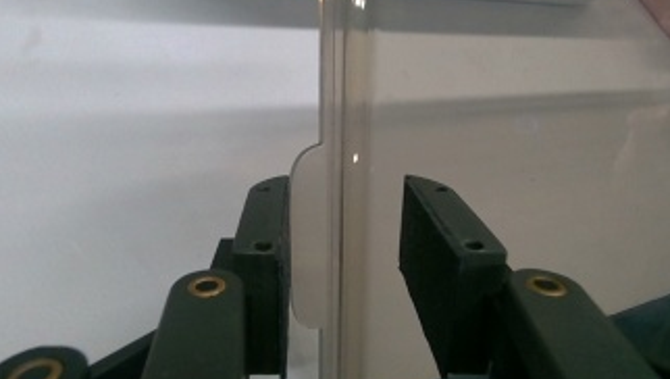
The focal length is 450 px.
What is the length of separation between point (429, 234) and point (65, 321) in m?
0.09

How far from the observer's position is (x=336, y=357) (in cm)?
10.9

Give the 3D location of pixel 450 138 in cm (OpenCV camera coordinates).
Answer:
(4.7, -2.1, 19.1)

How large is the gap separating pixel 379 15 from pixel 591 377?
18.7 cm

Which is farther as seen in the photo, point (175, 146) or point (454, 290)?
point (175, 146)

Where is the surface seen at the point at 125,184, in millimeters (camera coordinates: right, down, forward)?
(-62, -2, 130)

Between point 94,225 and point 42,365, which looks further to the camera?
point 94,225

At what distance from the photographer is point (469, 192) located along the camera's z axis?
18.2 cm

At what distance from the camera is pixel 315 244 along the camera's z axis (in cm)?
12.8

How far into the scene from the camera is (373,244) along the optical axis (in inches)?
5.79

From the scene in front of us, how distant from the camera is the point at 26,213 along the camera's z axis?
11.5 centimetres

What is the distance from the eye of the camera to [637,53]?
0.30 meters

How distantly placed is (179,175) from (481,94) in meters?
0.14

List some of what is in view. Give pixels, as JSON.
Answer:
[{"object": "clear lid", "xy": [535, 148]}]

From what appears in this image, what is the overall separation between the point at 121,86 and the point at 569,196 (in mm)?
188

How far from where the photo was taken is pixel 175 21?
0.546ft

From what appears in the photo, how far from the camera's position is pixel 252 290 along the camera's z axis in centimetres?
7.5

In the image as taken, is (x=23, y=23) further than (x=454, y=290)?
Yes
